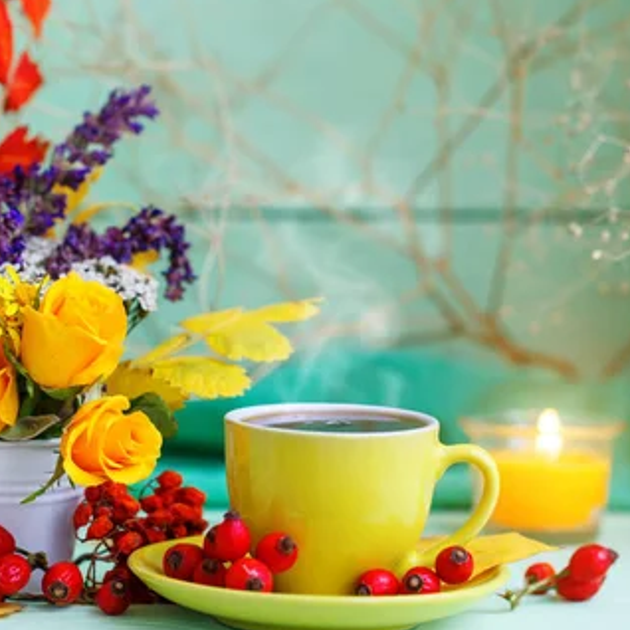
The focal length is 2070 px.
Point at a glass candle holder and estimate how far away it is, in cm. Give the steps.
Position in the image: (547, 472)
Opposite edges: (496, 415), (597, 533)
Size in pixels = √((597 − 496)² + (533 − 415)²) = 155 px
Physical size ≈ 7.3 cm
Depth = focal length × physical size ÷ size in pixels = 2070 × 7.3 ÷ 155 = 97.5 cm
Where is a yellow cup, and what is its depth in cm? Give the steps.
Position in the image: (345, 490)
Opposite edges: (228, 474), (492, 508)
Size in pixels = √((492 − 228)² + (508 − 474)²) = 266 px
Physical size ≈ 10.2 cm
Depth = focal length × physical size ÷ size in pixels = 2070 × 10.2 ÷ 266 = 79.4 cm
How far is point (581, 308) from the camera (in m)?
1.081
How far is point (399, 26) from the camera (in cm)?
106.9
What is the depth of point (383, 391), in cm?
106.2
